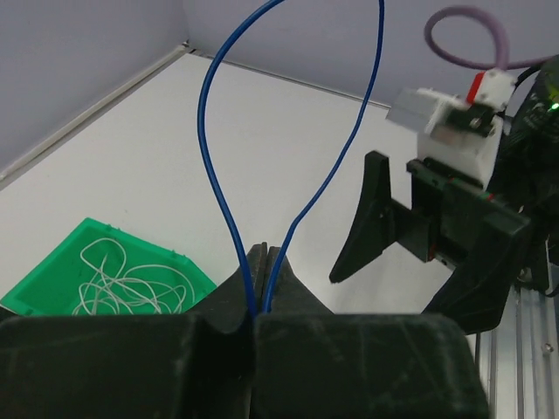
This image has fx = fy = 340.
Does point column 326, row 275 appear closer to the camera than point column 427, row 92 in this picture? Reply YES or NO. NO.
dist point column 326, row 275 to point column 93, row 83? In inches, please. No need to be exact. 23
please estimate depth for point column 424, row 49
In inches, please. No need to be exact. 26
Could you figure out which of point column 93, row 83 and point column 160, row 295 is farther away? point column 93, row 83
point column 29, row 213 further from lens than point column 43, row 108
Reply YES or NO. NO.
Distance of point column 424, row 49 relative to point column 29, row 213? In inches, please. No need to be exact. 29
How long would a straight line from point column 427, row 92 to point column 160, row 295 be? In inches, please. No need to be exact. 14
